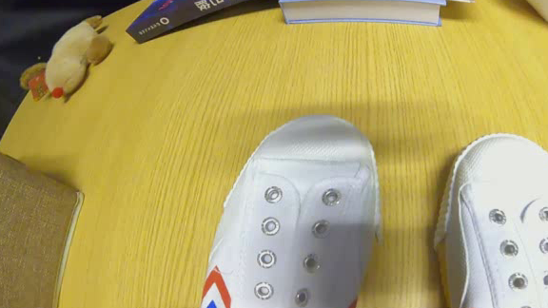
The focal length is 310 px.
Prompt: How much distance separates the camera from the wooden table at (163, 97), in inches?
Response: ~12.6 in

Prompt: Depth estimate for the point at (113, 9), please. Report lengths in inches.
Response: ~26.4 in

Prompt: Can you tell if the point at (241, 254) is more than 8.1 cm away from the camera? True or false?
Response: true

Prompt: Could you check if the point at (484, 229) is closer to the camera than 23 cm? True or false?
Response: true

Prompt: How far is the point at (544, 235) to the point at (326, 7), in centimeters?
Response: ~29.7 cm

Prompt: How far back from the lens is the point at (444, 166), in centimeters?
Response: ~18.0 cm

